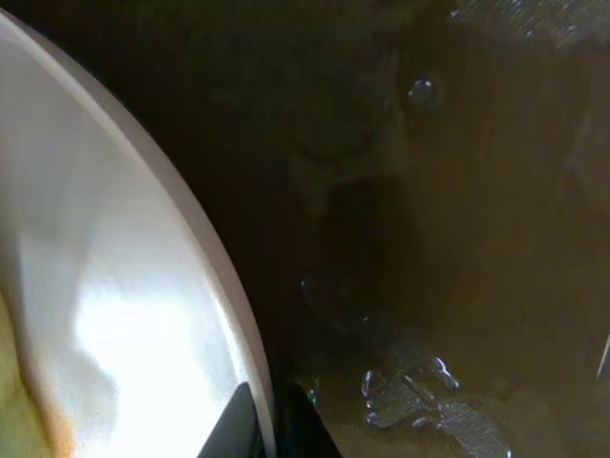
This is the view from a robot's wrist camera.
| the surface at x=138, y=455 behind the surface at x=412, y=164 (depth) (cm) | 3.3 |
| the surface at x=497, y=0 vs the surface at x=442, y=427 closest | surface at x=497, y=0 |
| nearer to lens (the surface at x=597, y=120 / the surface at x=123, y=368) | surface at x=597, y=120 |
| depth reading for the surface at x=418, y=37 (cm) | 7.2 |
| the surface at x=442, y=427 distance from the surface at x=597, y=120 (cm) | 6.0 |
